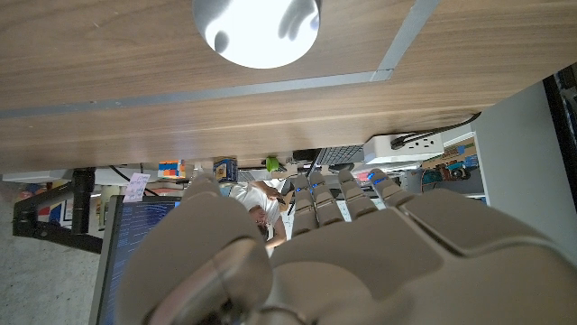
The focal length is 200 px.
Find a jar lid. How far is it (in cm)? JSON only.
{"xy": [255, 29], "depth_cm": 13.5}
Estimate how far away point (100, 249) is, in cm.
69.7
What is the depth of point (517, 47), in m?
0.194
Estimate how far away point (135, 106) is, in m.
0.251
